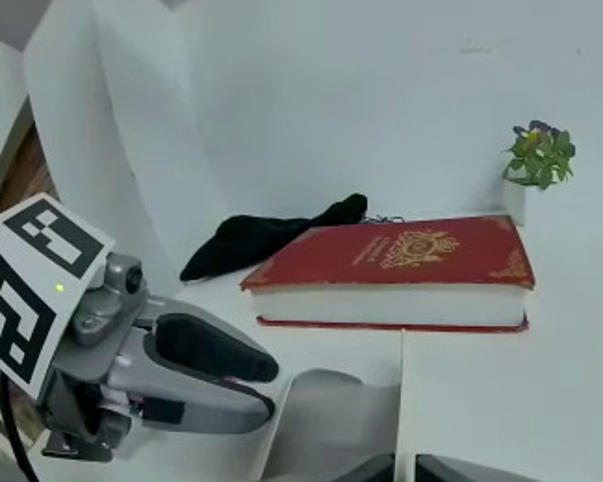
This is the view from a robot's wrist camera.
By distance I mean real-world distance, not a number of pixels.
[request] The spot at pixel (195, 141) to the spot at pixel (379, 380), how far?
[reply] 64.1 cm
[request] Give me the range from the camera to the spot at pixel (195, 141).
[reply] 65.5 cm
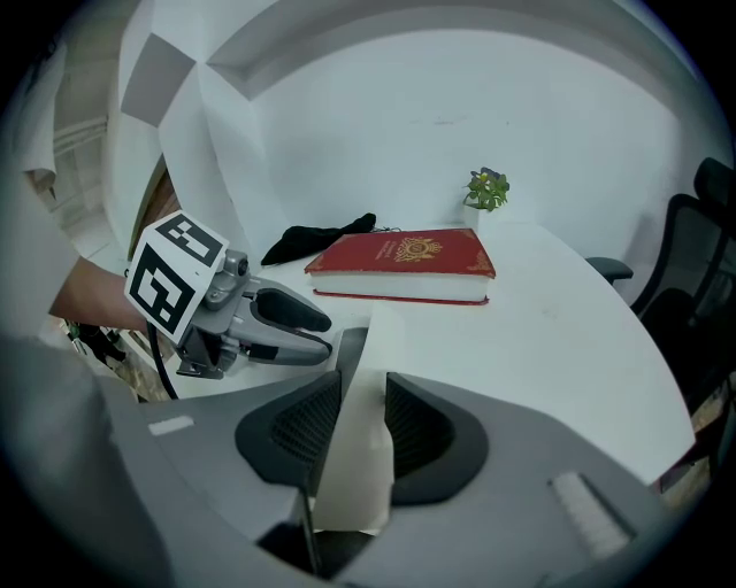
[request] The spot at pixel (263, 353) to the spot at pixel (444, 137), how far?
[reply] 55.8 cm
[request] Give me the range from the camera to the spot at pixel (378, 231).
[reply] 49.7 cm
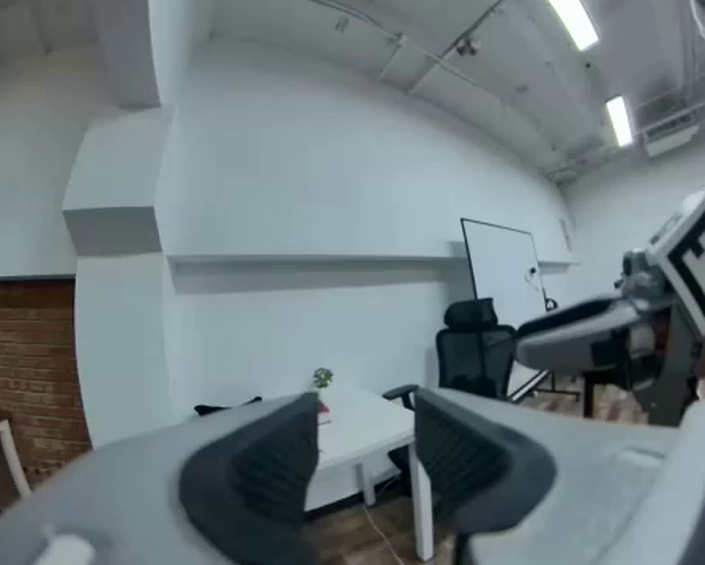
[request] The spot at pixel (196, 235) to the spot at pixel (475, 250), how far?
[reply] 154.6 cm
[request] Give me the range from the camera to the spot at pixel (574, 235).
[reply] 303.9 cm
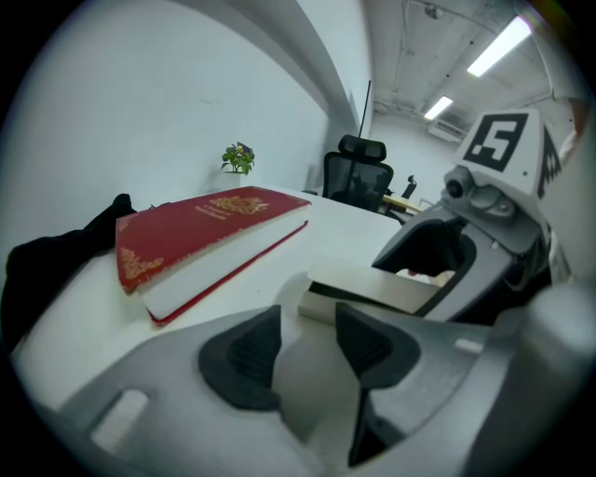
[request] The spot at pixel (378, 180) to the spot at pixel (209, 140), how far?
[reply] 99.5 cm
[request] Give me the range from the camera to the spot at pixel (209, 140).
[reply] 32.7 cm
